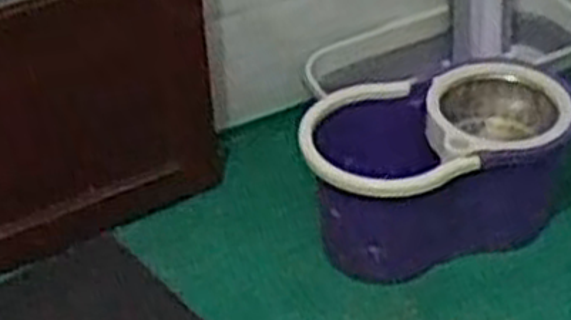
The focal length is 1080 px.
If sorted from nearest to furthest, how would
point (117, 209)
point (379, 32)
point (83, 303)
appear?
1. point (83, 303)
2. point (117, 209)
3. point (379, 32)

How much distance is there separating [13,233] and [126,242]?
0.200 meters

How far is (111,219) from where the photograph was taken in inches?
73.29

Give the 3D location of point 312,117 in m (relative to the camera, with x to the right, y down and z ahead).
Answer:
(0.043, -0.068, 1.724)

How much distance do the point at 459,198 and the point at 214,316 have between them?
0.428 metres

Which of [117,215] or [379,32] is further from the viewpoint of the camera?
[379,32]

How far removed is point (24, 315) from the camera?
5.360 feet

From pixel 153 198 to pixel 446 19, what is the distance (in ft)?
2.480

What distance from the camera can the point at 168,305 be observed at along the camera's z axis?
1.718m

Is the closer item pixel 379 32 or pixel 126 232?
pixel 126 232

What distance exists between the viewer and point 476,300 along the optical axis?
1.782 meters

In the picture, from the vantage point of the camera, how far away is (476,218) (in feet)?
5.753

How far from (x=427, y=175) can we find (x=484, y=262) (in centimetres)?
26.0

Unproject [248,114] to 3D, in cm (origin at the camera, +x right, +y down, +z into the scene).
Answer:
(-7.7, -9.5, 225.5)

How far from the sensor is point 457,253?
180.0cm

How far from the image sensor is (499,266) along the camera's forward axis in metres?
1.814

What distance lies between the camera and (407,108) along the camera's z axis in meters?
1.811

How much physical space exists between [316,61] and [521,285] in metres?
0.556

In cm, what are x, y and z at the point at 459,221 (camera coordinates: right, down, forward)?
(28.1, 9.9, 174.7)

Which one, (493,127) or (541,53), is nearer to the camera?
(493,127)

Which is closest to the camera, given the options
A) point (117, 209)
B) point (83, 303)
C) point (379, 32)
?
point (83, 303)

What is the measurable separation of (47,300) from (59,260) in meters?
0.073

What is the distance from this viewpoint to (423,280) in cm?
178.8
